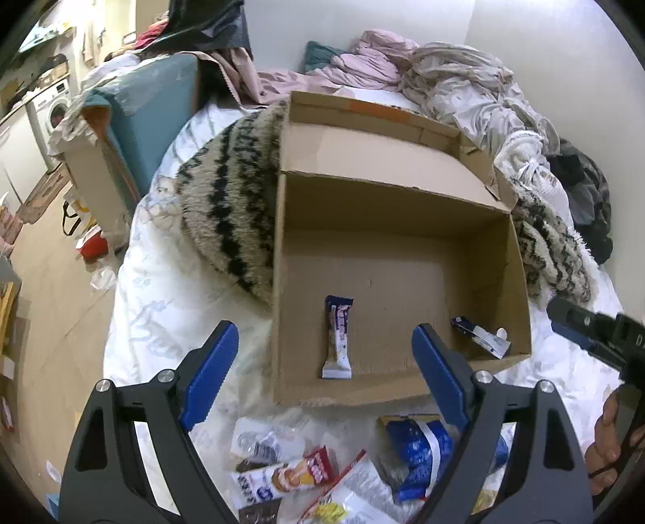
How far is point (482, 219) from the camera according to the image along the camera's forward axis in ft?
0.88

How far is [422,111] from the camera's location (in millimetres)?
956

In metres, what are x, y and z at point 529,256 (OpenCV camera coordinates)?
(0.337, -0.004, 0.304)

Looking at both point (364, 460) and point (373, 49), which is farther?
point (373, 49)

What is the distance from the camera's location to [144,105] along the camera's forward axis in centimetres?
28.7

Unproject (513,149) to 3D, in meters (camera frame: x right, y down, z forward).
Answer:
(0.486, -0.279, 0.453)

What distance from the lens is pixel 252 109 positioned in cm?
65.4

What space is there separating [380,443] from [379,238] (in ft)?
0.81

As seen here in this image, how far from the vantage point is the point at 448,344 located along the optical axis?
11.14 inches

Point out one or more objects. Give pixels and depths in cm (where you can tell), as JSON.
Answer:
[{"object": "purple-and-white bar", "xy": [338, 337], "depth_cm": 25.0}, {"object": "open cardboard box", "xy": [516, 260], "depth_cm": 23.9}, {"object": "floor", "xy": [53, 290]}, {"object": "teal cushion", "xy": [153, 109], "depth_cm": 32.6}, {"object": "fuzzy beige-and-black blanket", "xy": [226, 202], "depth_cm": 25.6}]

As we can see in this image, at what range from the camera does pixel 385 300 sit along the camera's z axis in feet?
0.95

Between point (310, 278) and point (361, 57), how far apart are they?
1360 millimetres

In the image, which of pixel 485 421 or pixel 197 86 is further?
pixel 197 86

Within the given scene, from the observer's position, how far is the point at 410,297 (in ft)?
0.97

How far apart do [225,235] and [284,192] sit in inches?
3.73

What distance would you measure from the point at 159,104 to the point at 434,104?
0.98 metres

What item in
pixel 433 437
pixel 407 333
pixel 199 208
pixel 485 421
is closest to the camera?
pixel 485 421

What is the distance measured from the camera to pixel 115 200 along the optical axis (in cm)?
53.5
